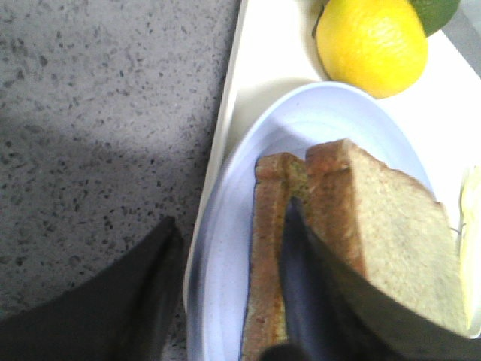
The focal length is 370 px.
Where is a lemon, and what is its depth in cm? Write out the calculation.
Location: (371, 41)
Opposite edges: (317, 48), (427, 48)
Size in the image = 427 - 317 = 110 px
Real size ~ 6.2 cm
Depth = focal length * real size / size in the image = 370 * 6.2 / 110 = 20.9 cm
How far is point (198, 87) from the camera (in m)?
0.18
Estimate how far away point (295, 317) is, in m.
0.11
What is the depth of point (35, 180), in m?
0.13
